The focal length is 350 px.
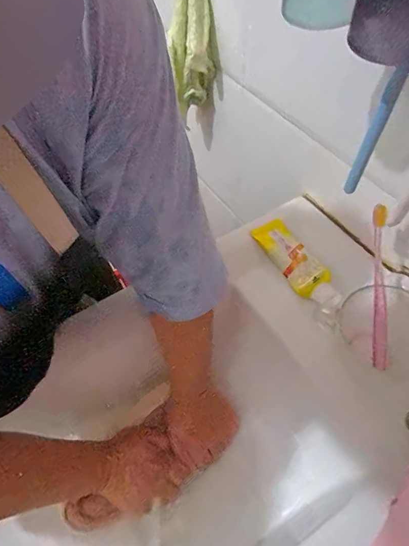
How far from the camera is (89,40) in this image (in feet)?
0.595

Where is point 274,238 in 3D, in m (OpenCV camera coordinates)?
(0.100, -0.049, 0.501)

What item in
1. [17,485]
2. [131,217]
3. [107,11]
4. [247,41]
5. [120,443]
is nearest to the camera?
[107,11]

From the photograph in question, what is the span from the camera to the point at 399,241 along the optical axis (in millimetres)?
436

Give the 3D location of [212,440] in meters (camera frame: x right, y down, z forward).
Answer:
(0.011, 0.219, 0.458)

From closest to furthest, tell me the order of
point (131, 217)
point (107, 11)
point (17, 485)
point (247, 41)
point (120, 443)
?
point (107, 11), point (131, 217), point (17, 485), point (120, 443), point (247, 41)

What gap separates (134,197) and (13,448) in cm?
30.0

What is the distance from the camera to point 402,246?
0.435m

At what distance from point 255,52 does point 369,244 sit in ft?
1.037

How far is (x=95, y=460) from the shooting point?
1.354ft

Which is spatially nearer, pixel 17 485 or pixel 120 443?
pixel 17 485

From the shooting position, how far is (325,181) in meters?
0.516

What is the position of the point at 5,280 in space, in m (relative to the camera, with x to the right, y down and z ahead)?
(-0.141, 0.006, 0.248)

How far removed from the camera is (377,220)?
1.271ft

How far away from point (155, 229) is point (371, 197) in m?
0.302

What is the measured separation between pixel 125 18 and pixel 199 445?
451 millimetres

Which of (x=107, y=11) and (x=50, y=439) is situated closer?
(x=107, y=11)

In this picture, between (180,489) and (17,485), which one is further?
(180,489)

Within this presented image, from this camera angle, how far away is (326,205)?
529mm

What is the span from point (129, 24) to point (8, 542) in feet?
1.744

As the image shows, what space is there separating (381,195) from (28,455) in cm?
49.7

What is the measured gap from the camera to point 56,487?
37.8 centimetres

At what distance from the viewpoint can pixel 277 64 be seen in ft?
1.589
